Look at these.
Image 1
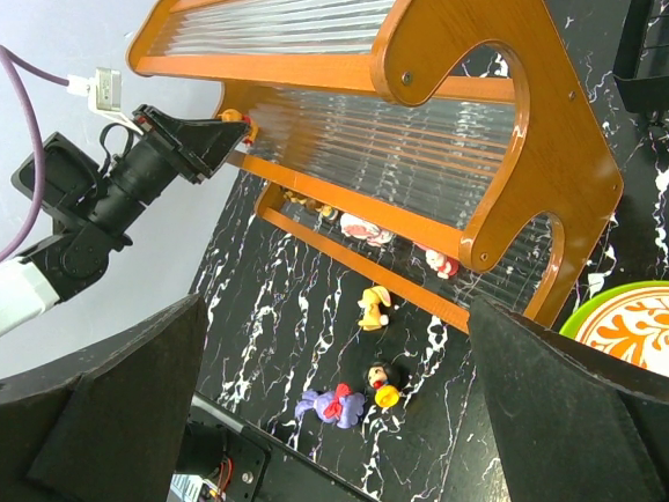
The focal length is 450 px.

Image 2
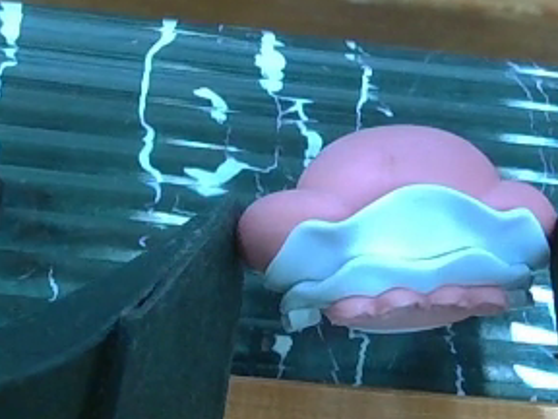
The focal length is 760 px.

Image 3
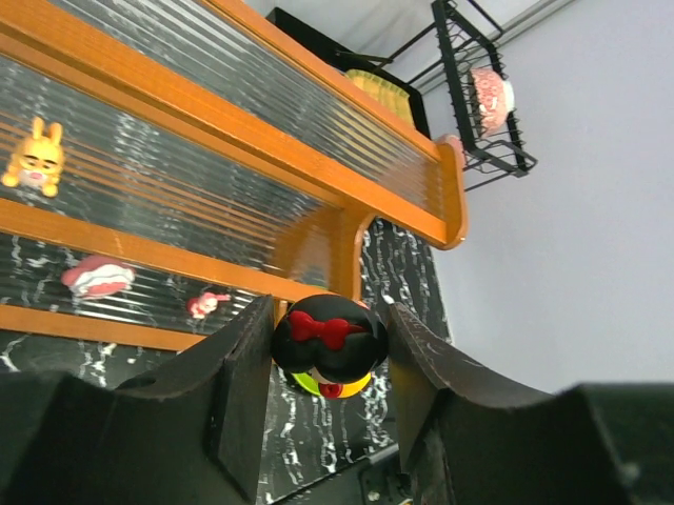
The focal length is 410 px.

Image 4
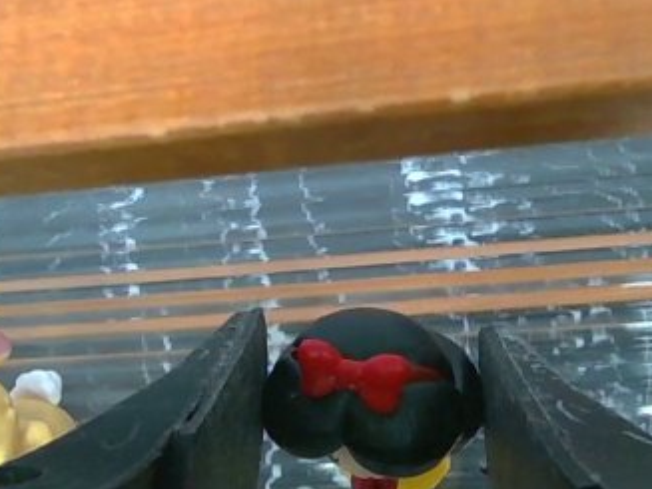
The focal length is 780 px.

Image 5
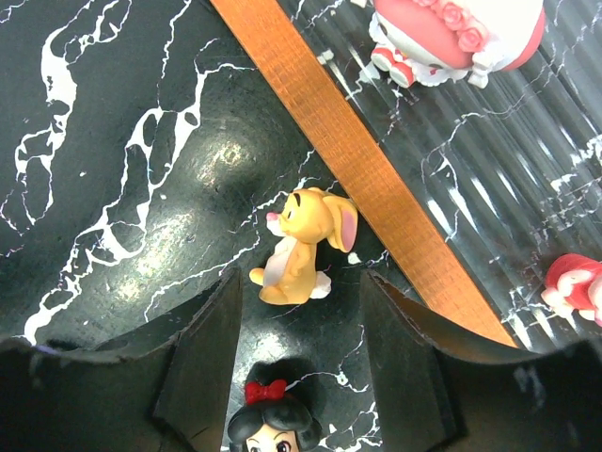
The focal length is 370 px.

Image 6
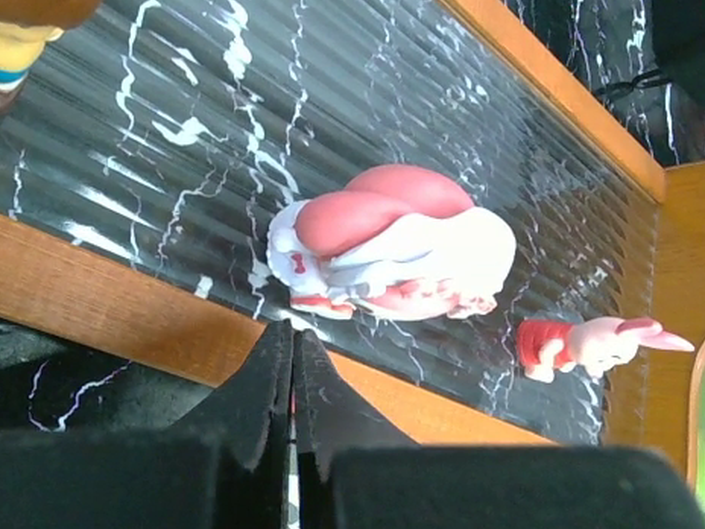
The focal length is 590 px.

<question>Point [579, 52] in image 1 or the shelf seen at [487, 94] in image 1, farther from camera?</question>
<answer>It's point [579, 52] in image 1.</answer>
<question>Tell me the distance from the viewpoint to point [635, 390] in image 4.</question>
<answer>About 0.315 metres.</answer>
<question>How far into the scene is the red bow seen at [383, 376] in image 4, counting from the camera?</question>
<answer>0.126 metres or so.</answer>
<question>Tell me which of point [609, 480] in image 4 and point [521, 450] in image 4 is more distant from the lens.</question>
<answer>My answer is point [521, 450] in image 4.</answer>
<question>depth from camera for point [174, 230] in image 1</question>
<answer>About 0.871 metres.</answer>
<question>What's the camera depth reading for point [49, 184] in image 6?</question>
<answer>Around 0.146 metres.</answer>
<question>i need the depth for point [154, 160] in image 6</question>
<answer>Looks like 0.166 metres.</answer>
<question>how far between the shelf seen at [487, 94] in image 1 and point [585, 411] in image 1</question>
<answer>Estimated: 0.319 metres.</answer>
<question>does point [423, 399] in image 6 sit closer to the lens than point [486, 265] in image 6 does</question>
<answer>No</answer>
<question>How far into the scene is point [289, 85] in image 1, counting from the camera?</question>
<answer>Approximately 0.289 metres.</answer>
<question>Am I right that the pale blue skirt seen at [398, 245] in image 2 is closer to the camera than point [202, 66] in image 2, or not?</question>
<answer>Yes</answer>
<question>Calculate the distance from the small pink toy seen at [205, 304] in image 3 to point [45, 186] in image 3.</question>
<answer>Approximately 0.203 metres.</answer>
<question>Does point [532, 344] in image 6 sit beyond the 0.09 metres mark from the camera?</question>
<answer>Yes</answer>
